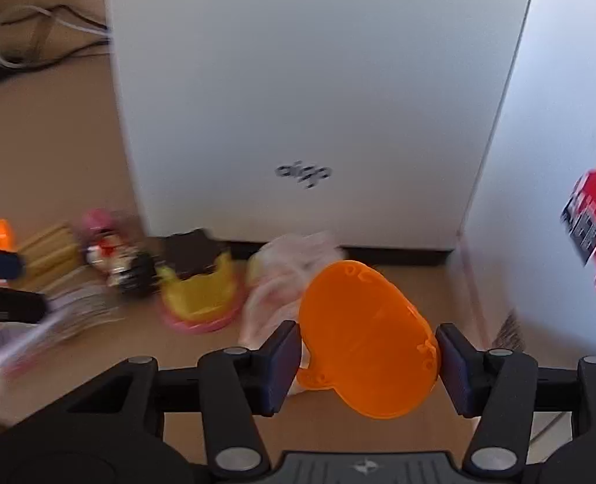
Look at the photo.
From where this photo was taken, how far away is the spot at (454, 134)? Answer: 0.240 metres.
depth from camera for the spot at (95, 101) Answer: 0.464 metres.
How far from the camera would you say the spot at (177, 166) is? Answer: 0.258 metres.
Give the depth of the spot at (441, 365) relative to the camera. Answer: 0.111 metres.
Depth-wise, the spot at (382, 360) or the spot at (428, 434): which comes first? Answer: The spot at (382, 360).
